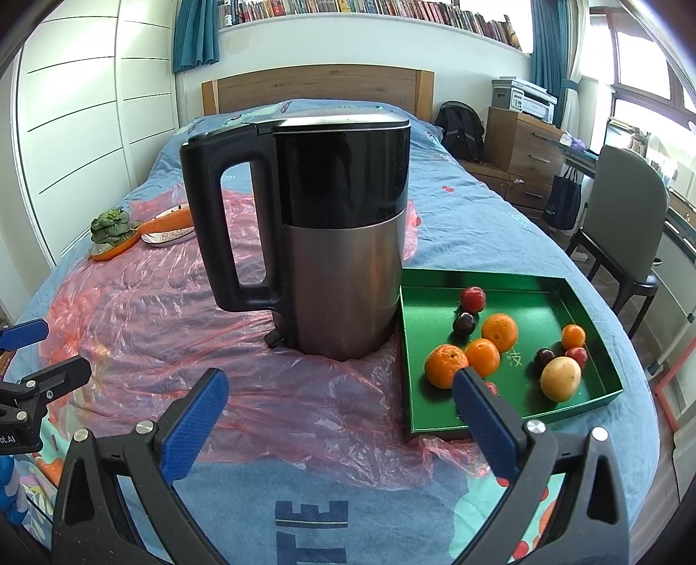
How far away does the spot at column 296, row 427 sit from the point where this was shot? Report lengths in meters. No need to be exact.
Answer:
about 0.22 m
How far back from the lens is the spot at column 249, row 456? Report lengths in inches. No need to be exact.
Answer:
about 8 in
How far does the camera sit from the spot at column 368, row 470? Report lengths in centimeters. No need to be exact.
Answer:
about 18 cm
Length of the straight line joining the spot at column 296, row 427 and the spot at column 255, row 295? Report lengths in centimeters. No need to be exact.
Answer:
about 13 cm
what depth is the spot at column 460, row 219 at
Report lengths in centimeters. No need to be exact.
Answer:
about 54 cm
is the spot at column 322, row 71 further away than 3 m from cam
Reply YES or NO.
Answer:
NO
